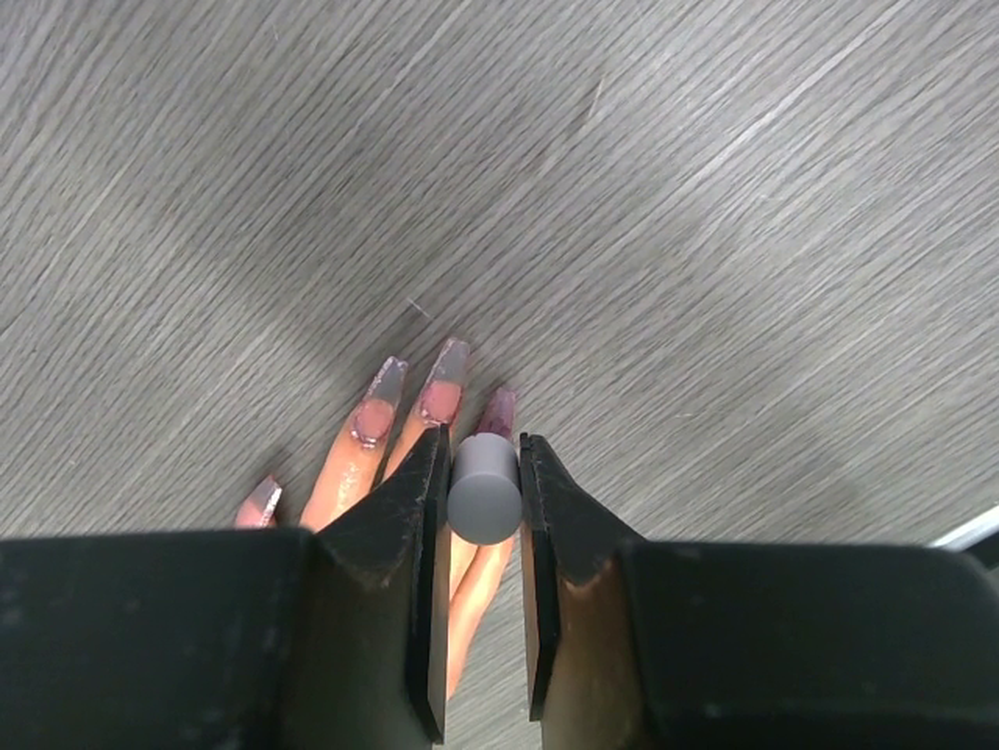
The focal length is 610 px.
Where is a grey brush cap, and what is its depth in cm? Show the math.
Location: (484, 499)
Opposite edges: (484, 433), (484, 544)
Span in pixels = 544 - 433 = 111 px
Physical span ≈ 2.4 cm
Depth = focal length × physical span / span in pixels = 610 × 2.4 / 111 = 13.2 cm
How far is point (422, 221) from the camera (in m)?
0.16
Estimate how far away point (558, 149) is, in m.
0.15
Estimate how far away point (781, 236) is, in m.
0.16
